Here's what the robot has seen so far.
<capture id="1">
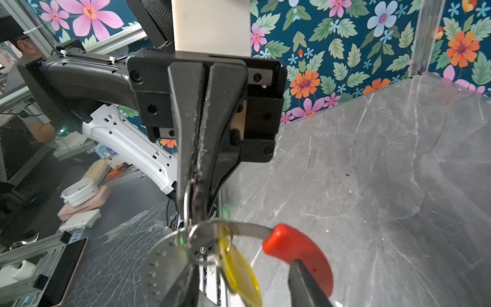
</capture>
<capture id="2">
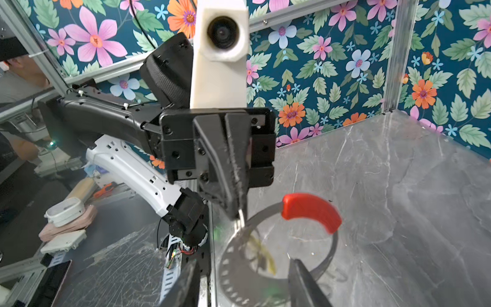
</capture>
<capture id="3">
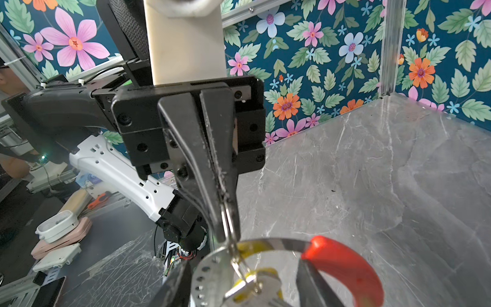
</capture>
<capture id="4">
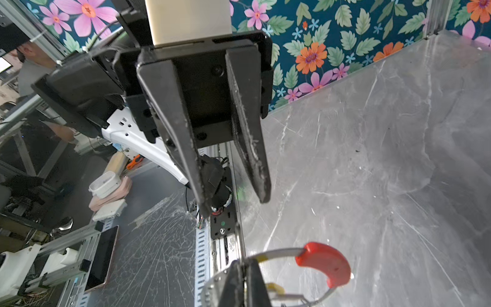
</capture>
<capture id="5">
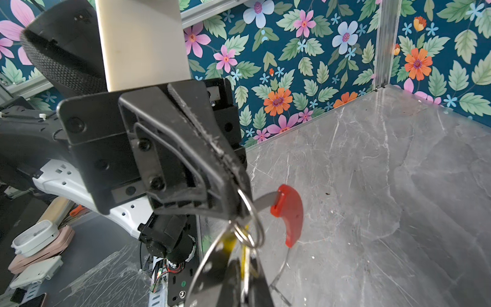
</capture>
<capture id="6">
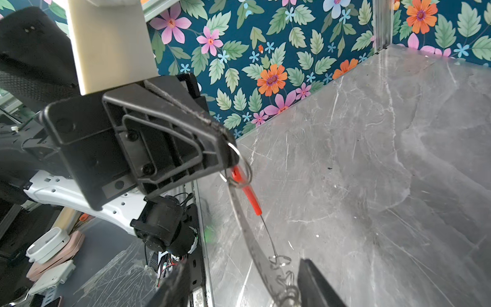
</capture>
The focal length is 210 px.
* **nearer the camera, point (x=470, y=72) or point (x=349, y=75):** Point (x=470, y=72)
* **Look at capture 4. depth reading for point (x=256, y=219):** 19.7 inches
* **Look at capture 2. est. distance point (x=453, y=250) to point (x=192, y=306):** 21.0 inches
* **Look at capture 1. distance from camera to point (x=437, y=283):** 12.4 inches
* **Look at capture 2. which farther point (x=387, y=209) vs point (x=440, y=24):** Point (x=440, y=24)
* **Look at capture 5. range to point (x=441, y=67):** 21.8 inches
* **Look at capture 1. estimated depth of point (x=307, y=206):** 18.5 inches
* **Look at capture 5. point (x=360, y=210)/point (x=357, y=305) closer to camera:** Point (x=357, y=305)
